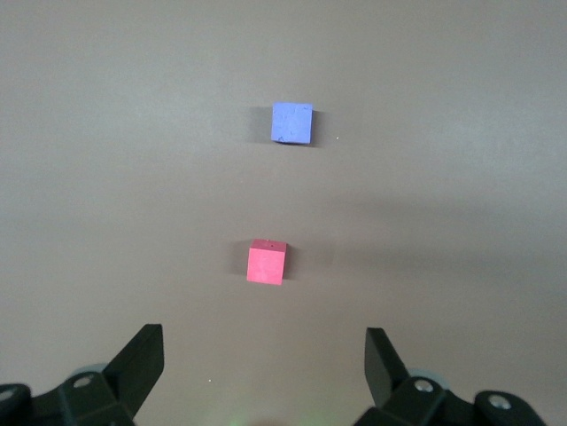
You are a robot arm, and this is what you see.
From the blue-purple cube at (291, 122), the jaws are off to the left as seen in the photo.
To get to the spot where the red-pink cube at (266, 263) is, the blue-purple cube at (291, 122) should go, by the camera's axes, 4.1 cm to the left, 22.3 cm down and 4.5 cm forward.
